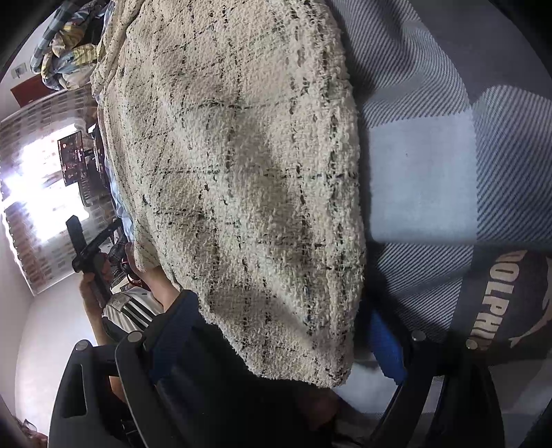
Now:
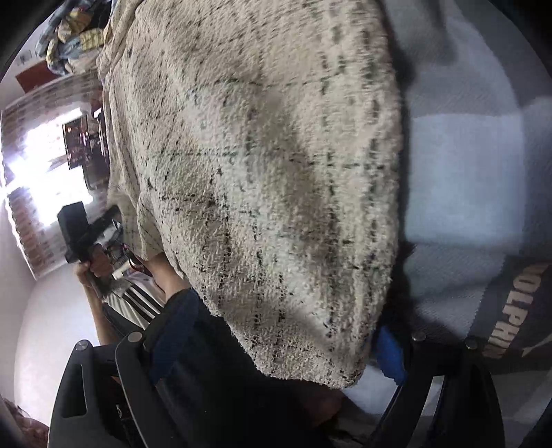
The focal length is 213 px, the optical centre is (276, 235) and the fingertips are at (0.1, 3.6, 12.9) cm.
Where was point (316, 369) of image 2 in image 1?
[304, 369]
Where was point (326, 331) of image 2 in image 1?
[306, 328]
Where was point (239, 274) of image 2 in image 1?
[228, 280]
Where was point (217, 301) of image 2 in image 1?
[208, 306]
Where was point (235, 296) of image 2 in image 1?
[225, 300]
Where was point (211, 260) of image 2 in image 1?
[202, 268]
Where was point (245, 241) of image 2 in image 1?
[231, 250]
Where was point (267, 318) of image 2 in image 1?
[255, 320]
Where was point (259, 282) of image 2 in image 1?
[246, 287]
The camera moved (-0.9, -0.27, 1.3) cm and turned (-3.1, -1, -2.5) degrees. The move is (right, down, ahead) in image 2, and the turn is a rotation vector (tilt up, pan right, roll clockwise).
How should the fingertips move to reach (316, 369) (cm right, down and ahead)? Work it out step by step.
Match in image 1: (304, 369)
Lens distortion: too large to triangulate
Depth ≈ 12.6 cm
Right of the camera ≈ 2.8 cm
Down from the camera ≈ 9.4 cm
Offset = (right, down, depth) - fingertips = (2.8, 9.4, 12.6) - (0.1, 3.6, 12.9) = (2.7, 5.8, -0.3) cm
Would the fingertips close on that exact spot? no
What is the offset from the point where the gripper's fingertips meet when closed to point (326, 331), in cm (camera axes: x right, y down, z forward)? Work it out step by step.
Match in image 1: (306, 328)
Lens distortion: too large to triangulate
Depth ≈ 11.1 cm
Right of the camera ≈ 2.9 cm
Down from the camera ≈ 5.5 cm
Offset = (right, down, depth) - fingertips = (2.9, 5.5, 11.1) - (0.1, 3.6, 12.9) = (2.8, 1.9, -1.8) cm
Would the fingertips close on that exact spot? maybe
